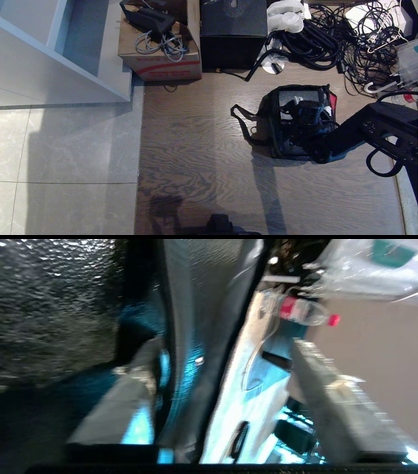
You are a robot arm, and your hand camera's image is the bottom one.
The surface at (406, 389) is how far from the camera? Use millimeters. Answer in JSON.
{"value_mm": 550}
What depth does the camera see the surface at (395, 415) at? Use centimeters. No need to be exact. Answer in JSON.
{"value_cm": 56}
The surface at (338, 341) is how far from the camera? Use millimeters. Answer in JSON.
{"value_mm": 641}
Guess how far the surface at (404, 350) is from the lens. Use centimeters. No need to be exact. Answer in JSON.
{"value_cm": 56}
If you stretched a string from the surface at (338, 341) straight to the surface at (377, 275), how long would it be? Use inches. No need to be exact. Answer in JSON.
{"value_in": 9}
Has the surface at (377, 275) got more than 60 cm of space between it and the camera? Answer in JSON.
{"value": false}
